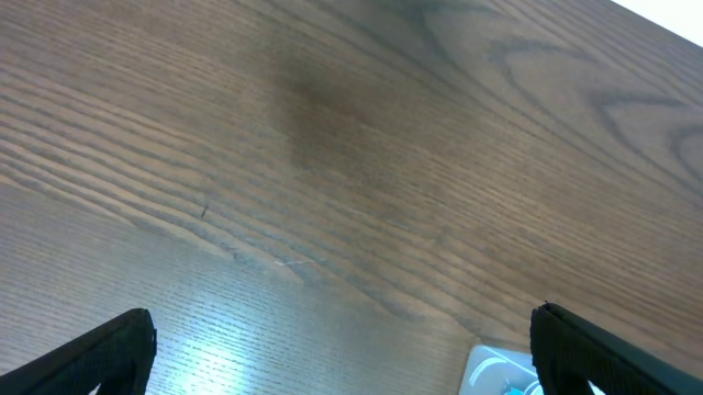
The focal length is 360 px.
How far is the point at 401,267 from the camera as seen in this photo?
0.994 feet

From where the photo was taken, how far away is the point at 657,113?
0.357 m

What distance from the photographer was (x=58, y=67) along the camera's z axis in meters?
0.264

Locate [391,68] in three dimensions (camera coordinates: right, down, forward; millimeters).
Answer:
(32, -113, 310)

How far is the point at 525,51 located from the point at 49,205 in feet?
1.371

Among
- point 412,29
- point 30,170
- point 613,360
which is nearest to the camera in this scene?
point 613,360

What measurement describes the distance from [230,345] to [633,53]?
46.5 centimetres

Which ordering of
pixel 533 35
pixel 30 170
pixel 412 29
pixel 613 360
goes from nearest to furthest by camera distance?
pixel 613 360 < pixel 30 170 < pixel 412 29 < pixel 533 35

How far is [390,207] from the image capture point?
30.4cm

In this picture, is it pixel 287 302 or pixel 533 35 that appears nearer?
pixel 287 302

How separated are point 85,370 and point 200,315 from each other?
0.747ft

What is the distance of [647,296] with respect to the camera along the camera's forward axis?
344 mm

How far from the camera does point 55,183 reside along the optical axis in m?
0.260

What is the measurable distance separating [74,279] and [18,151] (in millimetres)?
101

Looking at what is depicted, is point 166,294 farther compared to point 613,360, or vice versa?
point 166,294

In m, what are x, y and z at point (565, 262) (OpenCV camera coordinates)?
(0.196, 0.060, 0.330)

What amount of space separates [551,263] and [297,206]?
0.782 feet

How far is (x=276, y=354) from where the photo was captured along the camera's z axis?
28.2 centimetres

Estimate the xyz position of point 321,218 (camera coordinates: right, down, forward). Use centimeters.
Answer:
(-2.7, 1.7, 29.3)

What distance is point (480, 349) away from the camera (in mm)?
312

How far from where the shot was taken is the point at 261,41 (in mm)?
292

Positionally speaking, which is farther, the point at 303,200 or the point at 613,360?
the point at 303,200

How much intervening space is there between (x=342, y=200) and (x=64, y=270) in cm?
21.3
